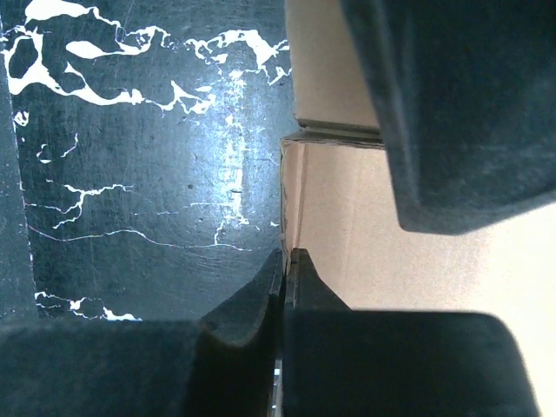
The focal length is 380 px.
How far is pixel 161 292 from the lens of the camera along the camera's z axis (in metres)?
0.185

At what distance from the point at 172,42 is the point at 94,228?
0.091m

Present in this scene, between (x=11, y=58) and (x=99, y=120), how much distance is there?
0.043 m

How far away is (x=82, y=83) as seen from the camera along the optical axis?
6.52 inches

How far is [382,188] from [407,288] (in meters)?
0.049

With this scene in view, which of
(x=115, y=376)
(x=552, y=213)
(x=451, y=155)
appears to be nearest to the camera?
(x=115, y=376)

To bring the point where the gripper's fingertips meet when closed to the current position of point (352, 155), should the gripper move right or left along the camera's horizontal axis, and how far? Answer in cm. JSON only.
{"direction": "right", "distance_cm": 2.7}

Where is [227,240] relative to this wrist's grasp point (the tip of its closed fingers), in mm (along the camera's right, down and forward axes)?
(-27, -5, 25)

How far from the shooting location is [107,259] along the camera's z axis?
18.5 centimetres

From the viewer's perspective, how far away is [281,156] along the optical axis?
160 mm

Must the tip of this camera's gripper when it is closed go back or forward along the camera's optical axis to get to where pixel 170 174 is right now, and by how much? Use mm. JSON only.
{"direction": "forward", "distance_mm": 21}

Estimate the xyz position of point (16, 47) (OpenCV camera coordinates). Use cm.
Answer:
(-10.8, -6.7, 16.5)

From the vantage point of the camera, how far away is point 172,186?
0.562ft

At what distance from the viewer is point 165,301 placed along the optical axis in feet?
0.611

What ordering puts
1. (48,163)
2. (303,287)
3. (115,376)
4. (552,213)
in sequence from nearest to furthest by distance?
(115,376) < (303,287) < (552,213) < (48,163)

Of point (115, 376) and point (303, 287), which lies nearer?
point (115, 376)

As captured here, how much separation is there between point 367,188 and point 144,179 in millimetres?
98

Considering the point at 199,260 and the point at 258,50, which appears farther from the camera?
the point at 199,260

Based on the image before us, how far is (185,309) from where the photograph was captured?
18.6 cm

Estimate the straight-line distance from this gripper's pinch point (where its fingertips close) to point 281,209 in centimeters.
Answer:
2.5

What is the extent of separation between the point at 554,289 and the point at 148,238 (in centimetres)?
18.7

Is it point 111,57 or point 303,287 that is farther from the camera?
point 111,57

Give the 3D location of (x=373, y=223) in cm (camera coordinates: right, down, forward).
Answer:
(4.2, 0.7, 16.2)

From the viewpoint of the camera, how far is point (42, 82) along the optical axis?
0.550 ft

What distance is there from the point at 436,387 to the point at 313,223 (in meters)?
0.137

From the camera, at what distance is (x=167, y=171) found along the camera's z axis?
0.170 meters

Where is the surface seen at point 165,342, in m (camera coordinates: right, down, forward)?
(-0.009, 0.011, 0.033)
